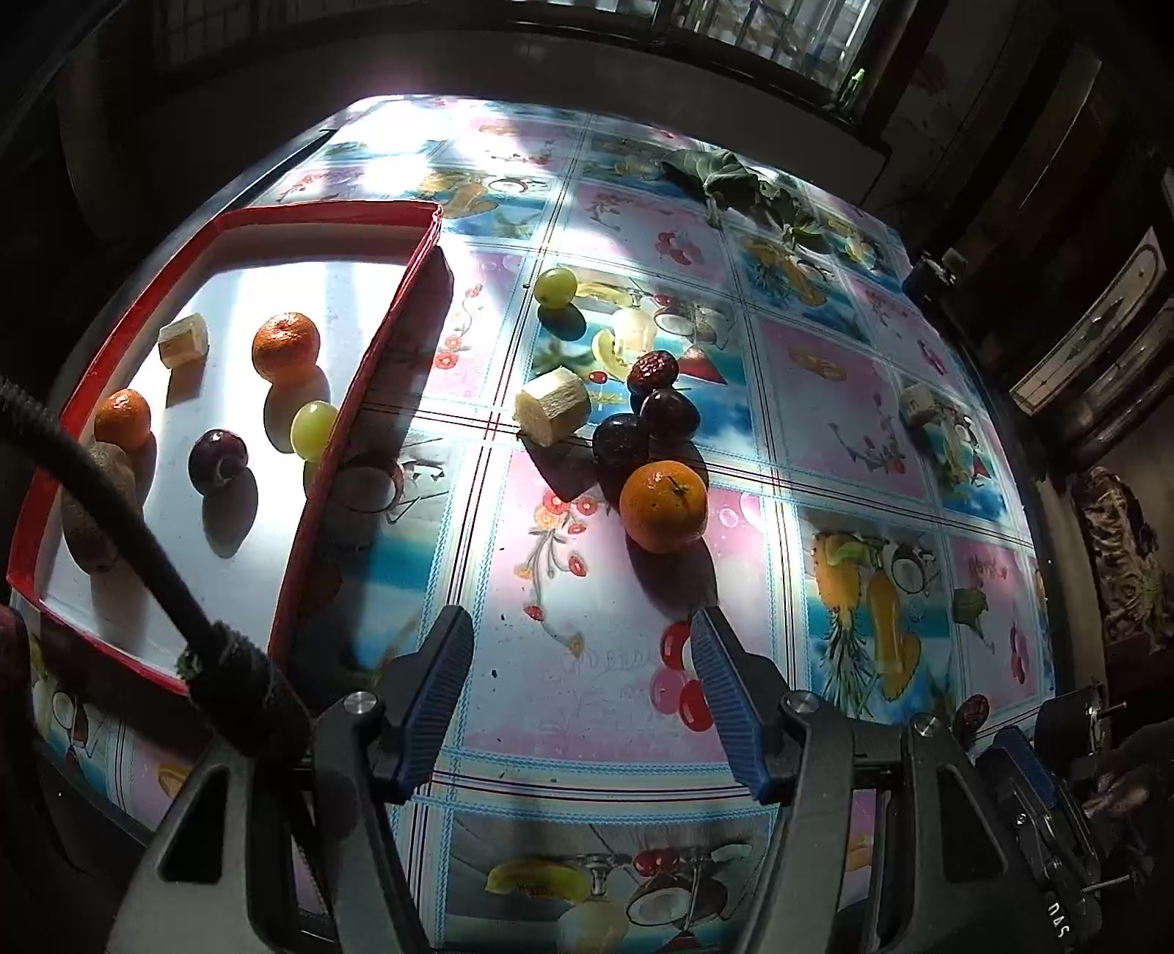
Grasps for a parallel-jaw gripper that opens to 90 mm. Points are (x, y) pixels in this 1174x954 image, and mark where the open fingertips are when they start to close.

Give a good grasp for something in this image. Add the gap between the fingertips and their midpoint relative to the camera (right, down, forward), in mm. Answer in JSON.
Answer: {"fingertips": [[599, 475], [710, 564]], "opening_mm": 59, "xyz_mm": [30, 10, 185]}

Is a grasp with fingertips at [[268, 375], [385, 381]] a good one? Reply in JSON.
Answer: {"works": false, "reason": "finger_hits_object"}

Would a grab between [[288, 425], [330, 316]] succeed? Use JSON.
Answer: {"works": true}

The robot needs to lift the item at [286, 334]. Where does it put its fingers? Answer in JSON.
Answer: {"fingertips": [[243, 394], [343, 340]]}

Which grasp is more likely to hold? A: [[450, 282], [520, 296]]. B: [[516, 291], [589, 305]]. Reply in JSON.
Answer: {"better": "B", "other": "misses"}

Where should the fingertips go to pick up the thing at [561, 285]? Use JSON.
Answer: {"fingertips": [[520, 297], [586, 298]]}

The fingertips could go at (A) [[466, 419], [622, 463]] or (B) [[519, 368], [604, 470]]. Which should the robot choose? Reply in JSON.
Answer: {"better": "B", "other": "slips"}

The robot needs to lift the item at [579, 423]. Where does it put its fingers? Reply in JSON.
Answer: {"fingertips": [[495, 454], [596, 382]]}

